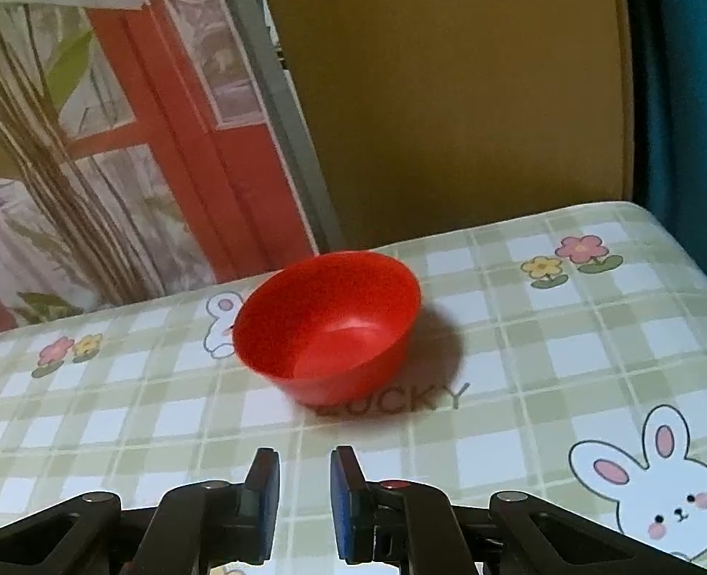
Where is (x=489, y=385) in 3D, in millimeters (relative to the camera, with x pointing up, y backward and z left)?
(-57, -314, -82)

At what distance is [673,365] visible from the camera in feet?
0.94

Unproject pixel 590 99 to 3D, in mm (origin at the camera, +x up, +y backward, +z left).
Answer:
(163, -414, -204)

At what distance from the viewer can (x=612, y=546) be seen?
6.8 cm

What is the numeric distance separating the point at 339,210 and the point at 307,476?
31.4cm

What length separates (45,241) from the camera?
0.50 metres

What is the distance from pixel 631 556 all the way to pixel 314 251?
0.45 meters

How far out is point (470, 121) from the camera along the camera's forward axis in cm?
45.6

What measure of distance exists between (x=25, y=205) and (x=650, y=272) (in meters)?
0.56

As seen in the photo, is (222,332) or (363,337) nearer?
(363,337)

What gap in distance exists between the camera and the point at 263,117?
0.42 metres

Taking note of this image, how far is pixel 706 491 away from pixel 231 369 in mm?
320

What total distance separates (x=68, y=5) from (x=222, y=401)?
336 mm

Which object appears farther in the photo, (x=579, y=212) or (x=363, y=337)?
(x=579, y=212)

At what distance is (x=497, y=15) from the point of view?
39.0 centimetres

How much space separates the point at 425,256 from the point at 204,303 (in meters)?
0.20

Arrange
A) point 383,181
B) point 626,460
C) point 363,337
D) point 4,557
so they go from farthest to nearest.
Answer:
point 383,181, point 363,337, point 626,460, point 4,557

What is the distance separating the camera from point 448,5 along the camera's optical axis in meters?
0.39

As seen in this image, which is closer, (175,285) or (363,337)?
(363,337)

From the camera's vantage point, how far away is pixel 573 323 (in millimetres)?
335

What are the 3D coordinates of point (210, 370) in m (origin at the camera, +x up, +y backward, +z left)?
(-0.061, -0.388, 0.105)

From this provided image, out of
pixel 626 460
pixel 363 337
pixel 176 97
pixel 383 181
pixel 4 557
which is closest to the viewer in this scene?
pixel 4 557

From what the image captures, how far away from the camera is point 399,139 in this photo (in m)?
0.48
